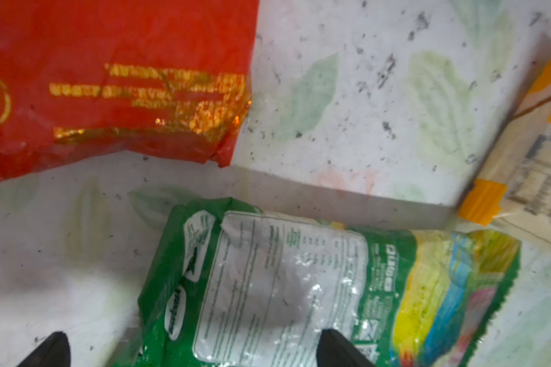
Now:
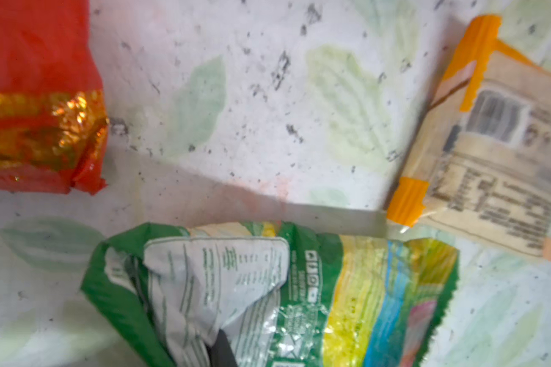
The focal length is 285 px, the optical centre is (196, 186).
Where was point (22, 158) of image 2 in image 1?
[193, 128]
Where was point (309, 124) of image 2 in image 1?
[402, 122]
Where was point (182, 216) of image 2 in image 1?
[281, 196]
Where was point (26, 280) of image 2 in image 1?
[143, 240]
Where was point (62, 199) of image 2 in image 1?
[188, 170]
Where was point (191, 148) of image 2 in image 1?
[298, 134]
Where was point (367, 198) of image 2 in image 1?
[442, 195]
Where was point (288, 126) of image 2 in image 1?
[384, 123]
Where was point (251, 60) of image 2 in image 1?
[362, 59]
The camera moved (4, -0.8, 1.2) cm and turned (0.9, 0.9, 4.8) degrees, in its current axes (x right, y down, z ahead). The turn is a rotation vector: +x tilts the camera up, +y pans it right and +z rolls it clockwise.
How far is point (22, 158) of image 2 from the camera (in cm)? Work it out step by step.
Same point in image 1: (193, 128)
Lens distortion: small
With the camera's turn undone = (193, 128) rotated by (-0.9, -0.9, -4.8) degrees = (184, 133)
Parallax in x = 184 − 22 = 162 px
Pixels from centre = 184 − 196 = -12 px
Depth = (focal length × move right − pixels from centre × move ahead) ÷ parallax = (285 × 4 − (-12) × 1.2) ÷ 162 = (1140 − (-14.4)) ÷ 162 = 1154.4 ÷ 162 = 7.1 cm
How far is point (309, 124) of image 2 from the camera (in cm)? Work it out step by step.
Same point in image 1: (402, 122)
Lens distortion: small
With the camera's turn undone = (402, 122) rotated by (-0.9, -0.9, -4.8) degrees = (389, 111)
Parallax in x = 389 − 309 = 80 px
Pixels from centre = 389 − 196 = 193 px
Depth = (focal length × move right − pixels from centre × move ahead) ÷ parallax = (285 × 4 − 193 × 1.2) ÷ 80 = (1140 − 231.6) ÷ 80 = 908.4 ÷ 80 = 11.4 cm
